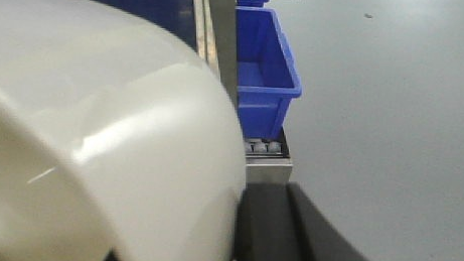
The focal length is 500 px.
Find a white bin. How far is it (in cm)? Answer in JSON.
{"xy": [48, 112], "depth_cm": 7.3}
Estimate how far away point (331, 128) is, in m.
1.512
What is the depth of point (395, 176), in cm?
136.7
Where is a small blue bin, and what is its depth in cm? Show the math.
Pixel: (264, 60)
Opposite edges: (268, 8), (271, 139)
Apparent span = sqrt((271 - 268)^2 + (139 - 8)^2) = 131 px
True span ≈ 37.0 cm
Depth = focal length * true span / apparent span = 500 * 37.0 / 131 = 141.2 cm
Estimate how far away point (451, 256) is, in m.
1.196
